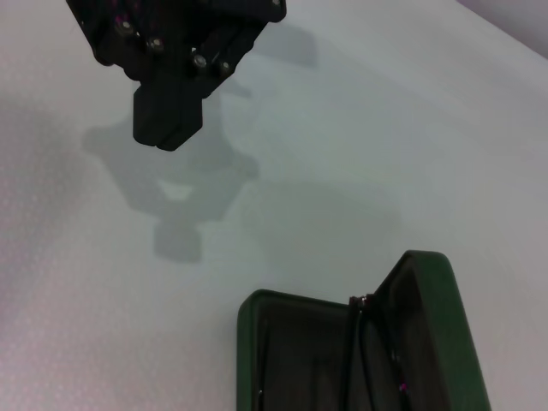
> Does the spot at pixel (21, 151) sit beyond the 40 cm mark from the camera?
No.
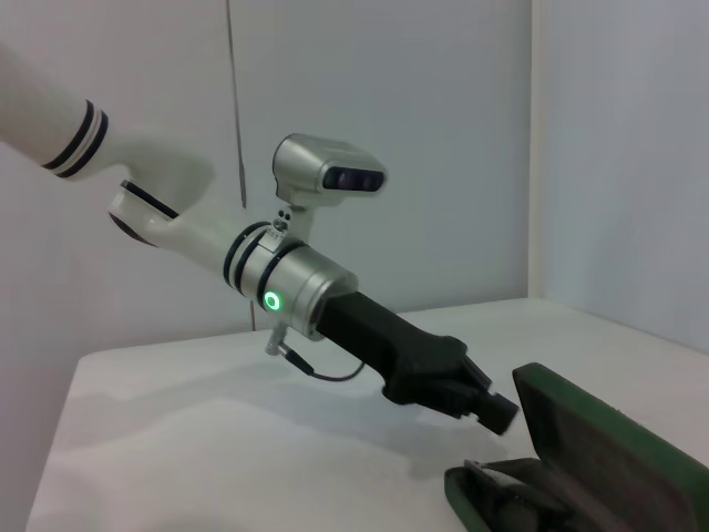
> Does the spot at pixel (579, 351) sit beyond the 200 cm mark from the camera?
No.
